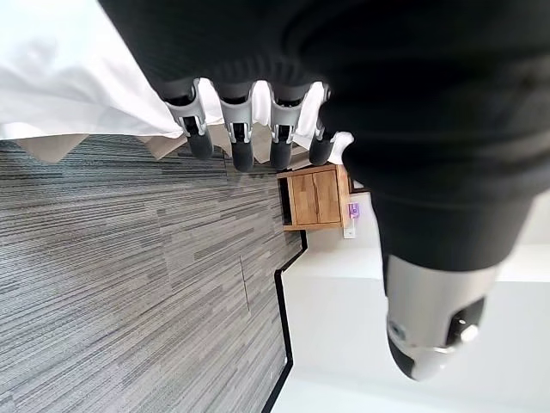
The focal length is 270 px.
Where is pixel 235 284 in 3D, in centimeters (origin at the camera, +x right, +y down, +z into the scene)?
(-20.5, 29.4, 125.0)

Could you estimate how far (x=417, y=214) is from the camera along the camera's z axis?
0.229ft

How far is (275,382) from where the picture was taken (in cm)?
159.2

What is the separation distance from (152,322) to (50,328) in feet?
0.903

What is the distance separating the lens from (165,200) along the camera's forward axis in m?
0.896

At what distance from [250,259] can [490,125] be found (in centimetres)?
134.9

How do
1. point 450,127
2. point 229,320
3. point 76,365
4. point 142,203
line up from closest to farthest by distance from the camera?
point 450,127 < point 76,365 < point 142,203 < point 229,320

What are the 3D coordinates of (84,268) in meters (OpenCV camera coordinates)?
(-0.479, 0.118, 0.667)

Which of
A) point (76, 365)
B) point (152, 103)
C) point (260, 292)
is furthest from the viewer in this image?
point (260, 292)

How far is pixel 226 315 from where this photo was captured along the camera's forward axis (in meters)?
1.179

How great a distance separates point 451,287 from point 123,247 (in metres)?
0.842

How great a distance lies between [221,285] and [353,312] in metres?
0.808

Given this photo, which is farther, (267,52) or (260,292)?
(260,292)

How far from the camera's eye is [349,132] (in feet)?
0.240

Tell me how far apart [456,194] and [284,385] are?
188.3 centimetres

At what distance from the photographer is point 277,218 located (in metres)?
1.684

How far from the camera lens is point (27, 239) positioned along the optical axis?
56.8 cm

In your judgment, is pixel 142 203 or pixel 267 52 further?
pixel 142 203

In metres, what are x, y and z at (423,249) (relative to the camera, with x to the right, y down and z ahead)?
(0.039, 0.008, 0.074)

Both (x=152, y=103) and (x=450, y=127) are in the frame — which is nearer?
(x=450, y=127)

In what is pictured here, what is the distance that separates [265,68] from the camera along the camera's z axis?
76 millimetres

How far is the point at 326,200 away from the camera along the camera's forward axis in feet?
5.632

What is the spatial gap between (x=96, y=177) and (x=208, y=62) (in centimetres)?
77.4
